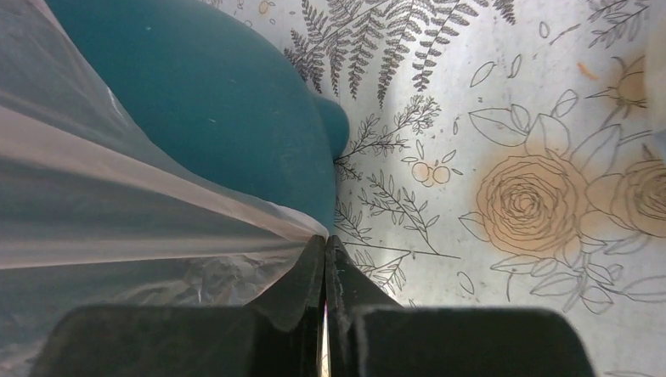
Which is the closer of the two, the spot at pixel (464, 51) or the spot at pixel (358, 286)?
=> The spot at pixel (358, 286).
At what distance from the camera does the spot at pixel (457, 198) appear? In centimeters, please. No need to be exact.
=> Approx. 17 centimeters.
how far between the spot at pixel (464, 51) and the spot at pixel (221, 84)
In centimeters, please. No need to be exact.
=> Approx. 10 centimeters.
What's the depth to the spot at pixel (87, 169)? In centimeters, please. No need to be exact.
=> Approx. 10 centimeters.
